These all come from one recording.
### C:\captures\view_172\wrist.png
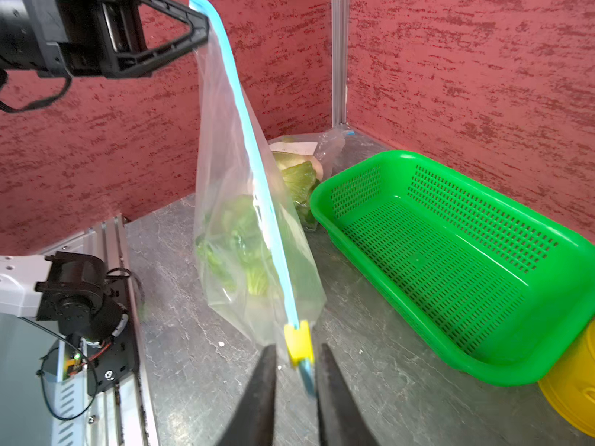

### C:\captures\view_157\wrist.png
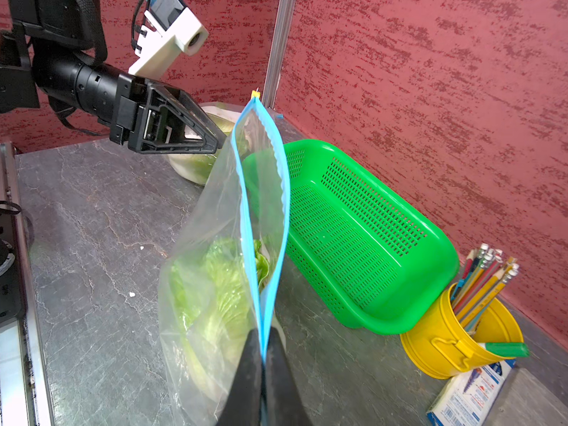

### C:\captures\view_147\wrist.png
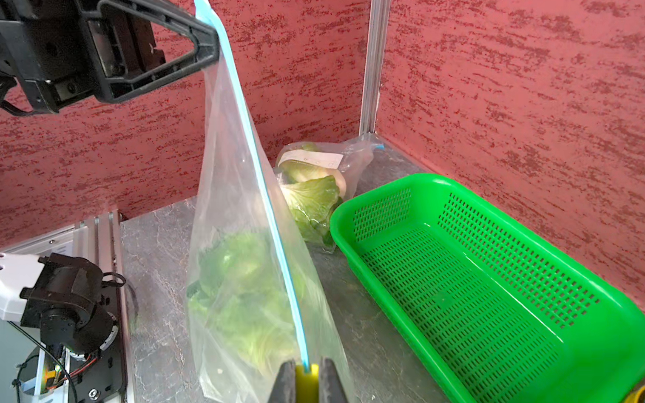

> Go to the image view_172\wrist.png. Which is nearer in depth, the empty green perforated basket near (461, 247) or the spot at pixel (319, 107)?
The empty green perforated basket near (461, 247)
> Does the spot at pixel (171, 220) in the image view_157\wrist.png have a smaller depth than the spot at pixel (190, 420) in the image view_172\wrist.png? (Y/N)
N
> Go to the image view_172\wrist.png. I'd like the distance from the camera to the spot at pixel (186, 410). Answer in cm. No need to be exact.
35 centimetres
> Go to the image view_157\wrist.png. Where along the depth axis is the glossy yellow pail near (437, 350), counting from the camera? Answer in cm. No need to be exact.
37 centimetres
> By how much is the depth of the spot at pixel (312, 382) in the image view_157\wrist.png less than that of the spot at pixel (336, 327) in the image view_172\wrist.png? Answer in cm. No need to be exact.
6 centimetres
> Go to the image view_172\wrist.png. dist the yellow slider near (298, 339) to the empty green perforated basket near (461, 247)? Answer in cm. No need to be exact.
48 centimetres
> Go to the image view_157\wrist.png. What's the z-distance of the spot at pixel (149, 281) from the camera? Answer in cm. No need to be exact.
37 centimetres
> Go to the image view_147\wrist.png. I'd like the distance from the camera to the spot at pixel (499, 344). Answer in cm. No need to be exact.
43 centimetres
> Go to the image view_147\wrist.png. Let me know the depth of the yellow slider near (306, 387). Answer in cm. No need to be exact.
8 centimetres
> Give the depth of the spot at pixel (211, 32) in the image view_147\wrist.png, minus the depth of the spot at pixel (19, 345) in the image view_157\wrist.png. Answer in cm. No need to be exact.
-10 centimetres
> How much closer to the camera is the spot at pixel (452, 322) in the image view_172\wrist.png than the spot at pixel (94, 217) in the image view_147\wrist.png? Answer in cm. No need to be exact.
23 centimetres
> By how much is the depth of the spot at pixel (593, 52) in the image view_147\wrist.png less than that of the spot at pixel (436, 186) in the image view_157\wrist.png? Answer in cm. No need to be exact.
14 centimetres
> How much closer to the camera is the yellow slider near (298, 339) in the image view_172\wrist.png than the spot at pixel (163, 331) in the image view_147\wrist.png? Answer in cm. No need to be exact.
34 centimetres
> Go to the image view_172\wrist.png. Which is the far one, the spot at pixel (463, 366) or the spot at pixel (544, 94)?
The spot at pixel (544, 94)
